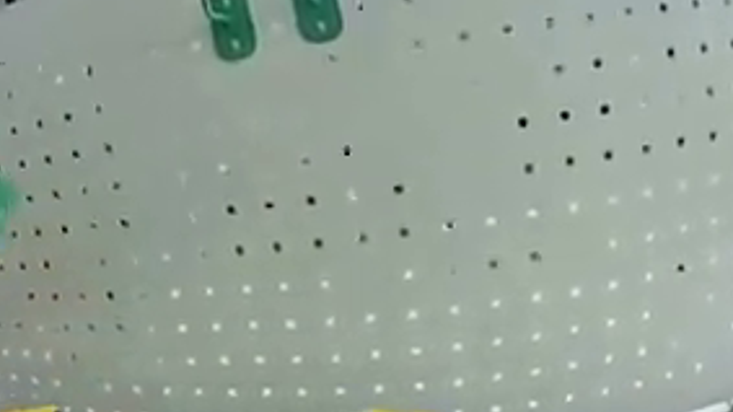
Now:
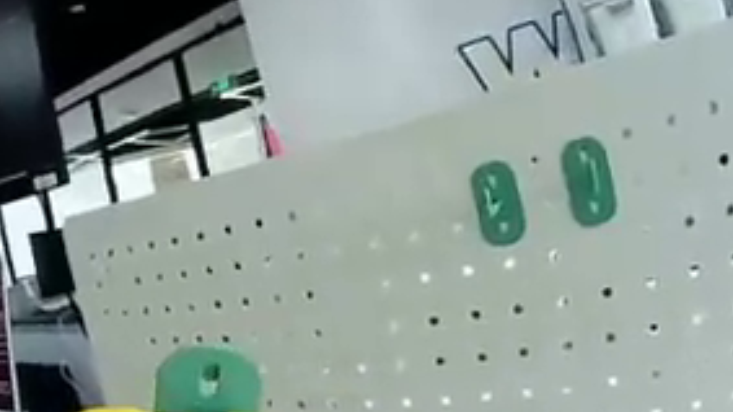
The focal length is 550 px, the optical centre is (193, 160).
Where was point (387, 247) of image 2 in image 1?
[133, 67]
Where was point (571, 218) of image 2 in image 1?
[298, 35]
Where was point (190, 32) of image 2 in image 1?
out of view
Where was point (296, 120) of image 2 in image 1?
hidden
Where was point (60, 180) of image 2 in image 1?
out of view
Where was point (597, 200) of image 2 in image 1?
[323, 20]
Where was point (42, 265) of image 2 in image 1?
out of view
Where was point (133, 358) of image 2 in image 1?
out of view
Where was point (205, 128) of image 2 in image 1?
hidden
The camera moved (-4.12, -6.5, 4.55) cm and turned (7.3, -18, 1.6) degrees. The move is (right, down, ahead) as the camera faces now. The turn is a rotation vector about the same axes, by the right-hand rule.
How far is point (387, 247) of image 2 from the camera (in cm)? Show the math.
Match in image 1: (133, 67)
Lens distortion: too large to triangulate
Depth by eye ≈ 29.8 cm
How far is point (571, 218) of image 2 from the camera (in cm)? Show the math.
Match in image 1: (298, 35)
Lens distortion: too large to triangulate
Depth by eye ≈ 22.9 cm
